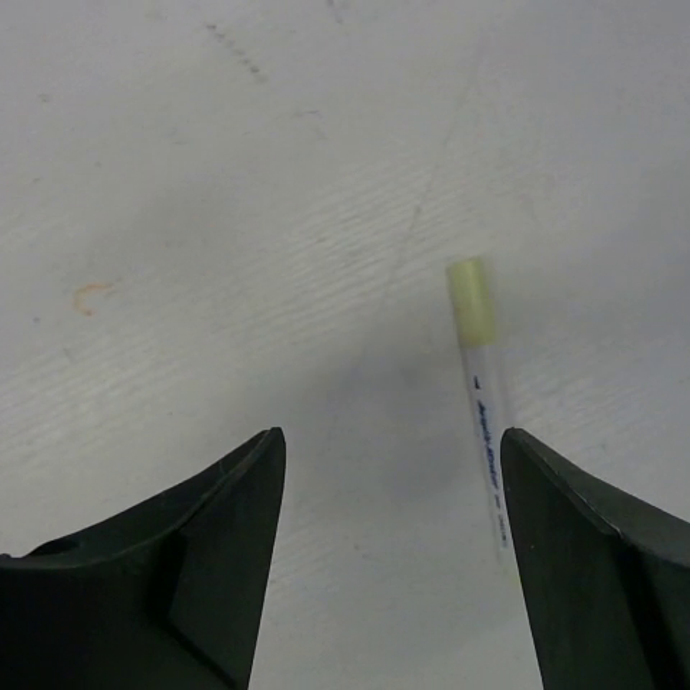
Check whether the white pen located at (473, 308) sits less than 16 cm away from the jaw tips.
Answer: yes
